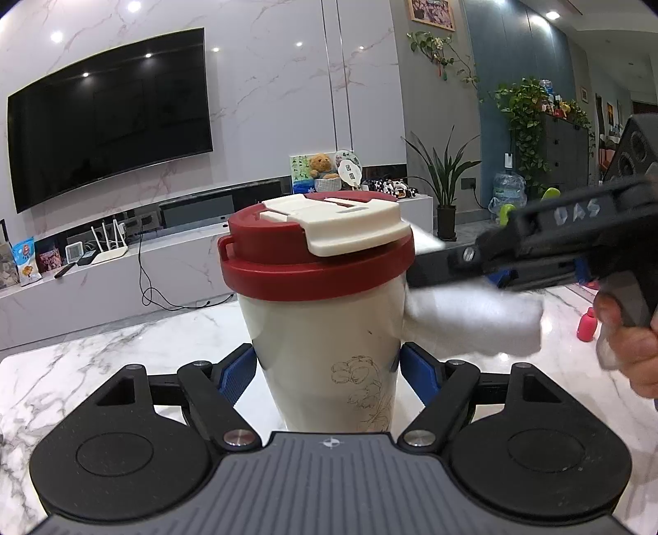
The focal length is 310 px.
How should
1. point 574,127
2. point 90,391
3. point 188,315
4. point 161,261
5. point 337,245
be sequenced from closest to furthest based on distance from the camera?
point 337,245 → point 90,391 → point 188,315 → point 161,261 → point 574,127

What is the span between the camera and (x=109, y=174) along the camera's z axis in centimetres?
119.8

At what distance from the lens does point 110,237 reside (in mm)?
1322

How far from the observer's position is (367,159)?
1787mm

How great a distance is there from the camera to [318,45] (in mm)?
1424

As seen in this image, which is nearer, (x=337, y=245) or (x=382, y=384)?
(x=337, y=245)

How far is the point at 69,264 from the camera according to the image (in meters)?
1.221

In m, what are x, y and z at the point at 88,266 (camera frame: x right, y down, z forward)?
(-1.169, -0.046, 1.146)

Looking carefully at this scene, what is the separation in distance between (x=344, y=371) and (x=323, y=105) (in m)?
1.784

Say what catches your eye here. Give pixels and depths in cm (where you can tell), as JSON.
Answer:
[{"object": "cream tumbler", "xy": [325, 342], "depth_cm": 10.3}, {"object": "crumpled white paper towel", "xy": [473, 321]}, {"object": "wall-mounted TV", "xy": [107, 119], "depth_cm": 108.7}, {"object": "low TV cabinet", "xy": [173, 264], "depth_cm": 130.9}, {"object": "dark red lid", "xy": [317, 268], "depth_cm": 9.3}, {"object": "marble table", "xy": [103, 362], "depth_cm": 33.5}]

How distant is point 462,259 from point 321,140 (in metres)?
1.660

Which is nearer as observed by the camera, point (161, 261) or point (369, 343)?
point (369, 343)

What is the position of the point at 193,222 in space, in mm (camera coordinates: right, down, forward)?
(-745, -293, 1543)

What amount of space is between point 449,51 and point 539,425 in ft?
8.260

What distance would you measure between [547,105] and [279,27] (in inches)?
90.78

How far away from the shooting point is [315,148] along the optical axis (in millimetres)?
1652

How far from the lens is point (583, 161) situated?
224.0cm

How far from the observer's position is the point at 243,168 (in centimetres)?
154.5
